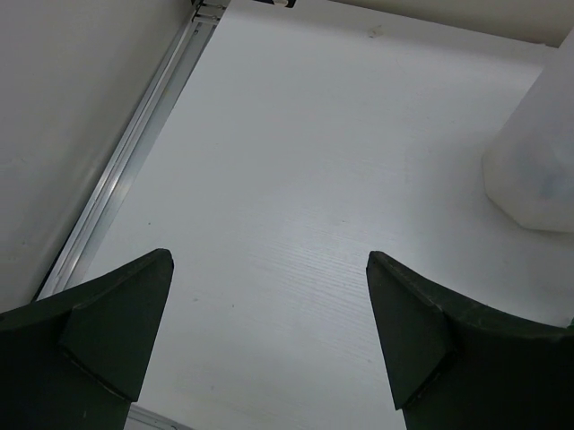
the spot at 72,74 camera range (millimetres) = 450
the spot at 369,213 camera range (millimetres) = 475
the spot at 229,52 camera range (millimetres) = 582
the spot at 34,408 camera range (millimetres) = 72
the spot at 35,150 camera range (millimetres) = 430
